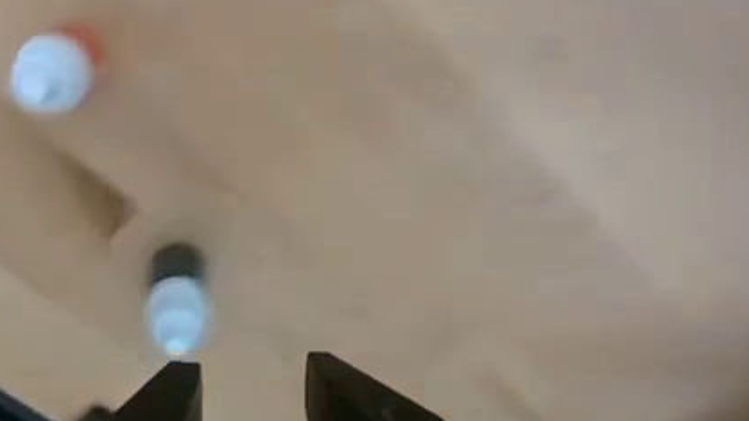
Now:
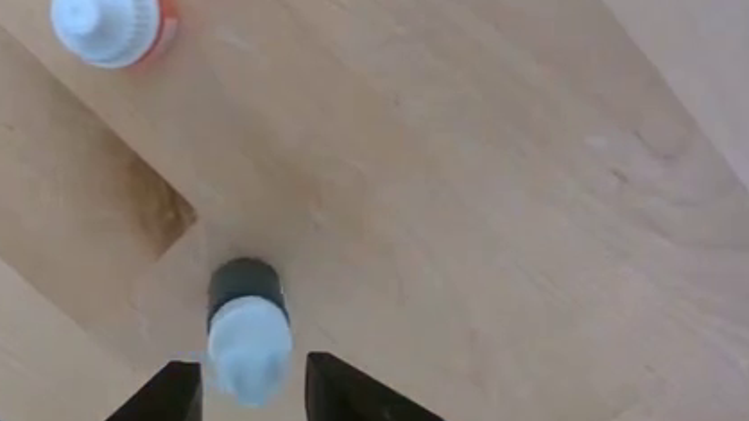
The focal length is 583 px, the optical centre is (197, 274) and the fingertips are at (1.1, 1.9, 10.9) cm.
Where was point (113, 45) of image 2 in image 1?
[62, 96]
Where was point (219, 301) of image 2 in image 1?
[158, 277]
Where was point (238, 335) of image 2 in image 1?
[172, 304]
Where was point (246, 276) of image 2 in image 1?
[179, 260]
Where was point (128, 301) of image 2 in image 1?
[87, 279]
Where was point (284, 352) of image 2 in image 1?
[207, 314]
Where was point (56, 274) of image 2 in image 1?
[27, 262]
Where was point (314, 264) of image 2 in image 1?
[231, 242]
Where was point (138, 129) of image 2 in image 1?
[87, 149]
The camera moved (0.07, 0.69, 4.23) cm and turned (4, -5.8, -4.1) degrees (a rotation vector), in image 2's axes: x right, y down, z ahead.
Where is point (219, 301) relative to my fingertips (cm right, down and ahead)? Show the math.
Match in image 1: (158, 277)
Lens distortion: small
Without the rotation = (158, 277) rotated by (-4, 5.8, 4.1) degrees = (215, 317)
Shift in y = 317 - 301 = 16 px
Pixels from centre = 317 - 274 = 43 px
Depth = (focal length · move down - pixels from centre · move ahead) / shift = (583 · 0.69 - 43 · 4.23) / 16 = (402.27 - 181.89) / 16 = 220.38 / 16 = 13.8 cm
Right of the camera = (x - centre x) · depth / focal length = (219 - 197) · 13.8 / 583 = 0.5 cm
Down from the camera = (y - centre y) · depth / focal length = (301 - 274) · 13.8 / 583 = 0.6 cm
Offset = (right, down, depth) - fingertips = (0.5, 0.6, 13.8) - (1.1, 1.9, 10.9) = (-0.6, -1.3, 2.9) cm
Would closing now pinch that exact spot? no
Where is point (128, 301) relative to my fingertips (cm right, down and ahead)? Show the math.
Match in image 1: (87, 279)
Lens distortion: small
Without the rotation = (87, 279) rotated by (-4, 5.8, 4.1) degrees = (145, 314)
Shift in x = 145 - 128 = 17 px
Pixels from centre = 145 - 197 = -52 px
Depth = (focal length · move right - pixels from centre · move ahead) / shift = (583 · 0.07 - (-52) · 4.23) / 17 = (40.81 - (-219.96)) / 17 = 260.77 / 17 = 15.3 cm
Right of the camera = (x - centre x) · depth / focal length = (128 - 197) · 15.3 / 583 = -1.8 cm
Down from the camera = (y - centre y) · depth / focal length = (301 - 274) · 15.3 / 583 = 0.7 cm
Offset = (right, down, depth) - fingertips = (-1.8, 0.7, 15.3) - (1.1, 1.9, 10.9) = (-2.9, -1.2, 4.4) cm
Would closing now pinch that exact spot? no
